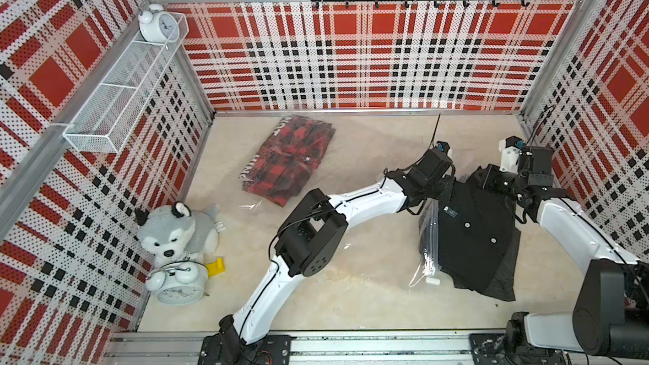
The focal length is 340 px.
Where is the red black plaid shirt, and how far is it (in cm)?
(278, 168), 103.9 cm
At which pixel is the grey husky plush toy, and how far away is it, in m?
(174, 232), 0.743 m
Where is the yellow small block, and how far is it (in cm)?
(218, 267), 85.5 cm
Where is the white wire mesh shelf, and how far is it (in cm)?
(133, 88), 71.0 cm
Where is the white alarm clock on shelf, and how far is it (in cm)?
(157, 24), 81.3 cm
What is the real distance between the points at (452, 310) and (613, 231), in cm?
47.2
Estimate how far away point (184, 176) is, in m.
1.12
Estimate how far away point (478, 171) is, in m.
0.90
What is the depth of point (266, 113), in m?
1.29
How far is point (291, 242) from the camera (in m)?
0.58
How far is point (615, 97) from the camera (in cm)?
86.3
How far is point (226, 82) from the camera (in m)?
1.18
